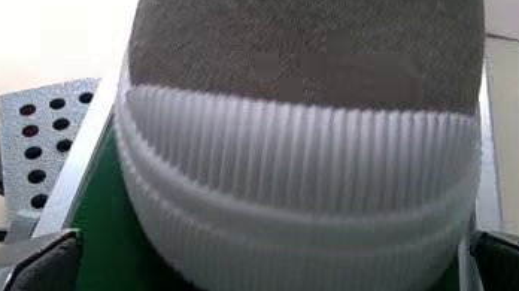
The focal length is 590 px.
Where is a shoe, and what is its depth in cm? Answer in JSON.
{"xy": [299, 124], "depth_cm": 8.1}
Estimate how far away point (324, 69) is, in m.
0.083
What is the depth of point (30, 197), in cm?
17.2
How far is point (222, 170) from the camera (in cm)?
8.8
